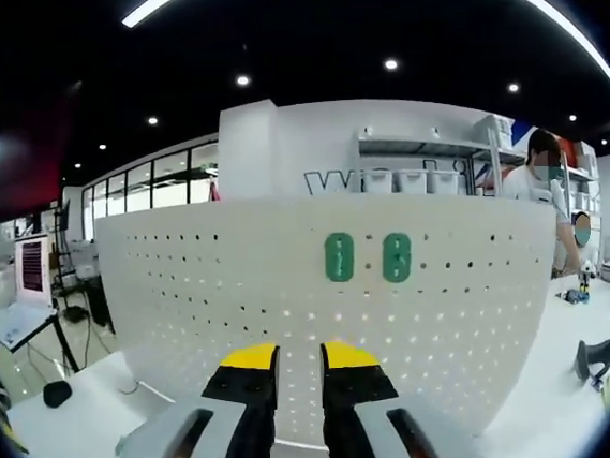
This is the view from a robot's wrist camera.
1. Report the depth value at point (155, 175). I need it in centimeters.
371.9 cm
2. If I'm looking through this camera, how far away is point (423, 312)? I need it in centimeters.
18.6 cm
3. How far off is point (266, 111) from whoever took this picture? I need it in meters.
2.473 m
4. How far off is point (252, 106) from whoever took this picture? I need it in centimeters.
250.5 cm
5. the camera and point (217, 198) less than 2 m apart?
no
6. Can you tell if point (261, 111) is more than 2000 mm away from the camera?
yes
